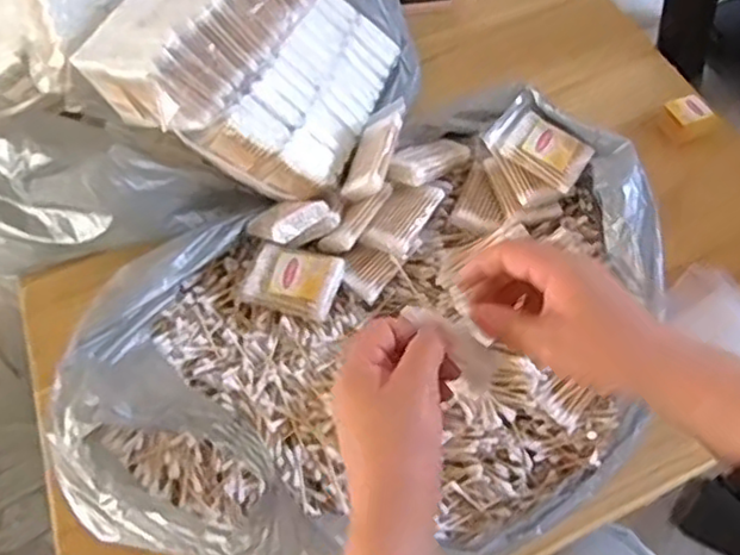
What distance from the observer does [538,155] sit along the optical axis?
0.661 metres

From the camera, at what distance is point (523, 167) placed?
0.671 metres

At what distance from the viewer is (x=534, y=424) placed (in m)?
0.622

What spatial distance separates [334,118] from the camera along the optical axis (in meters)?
0.716

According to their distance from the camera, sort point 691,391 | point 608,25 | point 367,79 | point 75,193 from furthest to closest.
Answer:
point 608,25 > point 367,79 > point 75,193 > point 691,391

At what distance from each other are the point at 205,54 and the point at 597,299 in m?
0.397

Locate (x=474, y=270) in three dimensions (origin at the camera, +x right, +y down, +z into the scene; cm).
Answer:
(6.4, -0.4, 45.7)

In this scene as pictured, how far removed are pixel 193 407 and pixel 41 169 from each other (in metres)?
0.255

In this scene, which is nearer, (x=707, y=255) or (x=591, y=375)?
(x=591, y=375)

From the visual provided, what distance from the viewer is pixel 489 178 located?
0.697 metres

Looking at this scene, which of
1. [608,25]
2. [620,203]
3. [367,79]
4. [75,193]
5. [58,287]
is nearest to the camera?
[620,203]

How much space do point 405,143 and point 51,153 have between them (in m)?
0.297

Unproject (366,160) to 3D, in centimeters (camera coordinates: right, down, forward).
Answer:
(-0.1, -10.6, 69.7)

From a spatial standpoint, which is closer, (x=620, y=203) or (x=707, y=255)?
(x=620, y=203)

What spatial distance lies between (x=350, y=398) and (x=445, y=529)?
232mm

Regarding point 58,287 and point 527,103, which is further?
point 58,287

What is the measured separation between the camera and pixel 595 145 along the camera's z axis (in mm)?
664

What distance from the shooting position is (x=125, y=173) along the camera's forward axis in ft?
2.197

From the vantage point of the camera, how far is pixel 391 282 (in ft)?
2.277

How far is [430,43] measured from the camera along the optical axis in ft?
3.298

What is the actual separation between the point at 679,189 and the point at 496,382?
1.158 ft

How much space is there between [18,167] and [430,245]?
351mm

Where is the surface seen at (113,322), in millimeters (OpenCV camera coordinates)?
(-196, 34, 641)
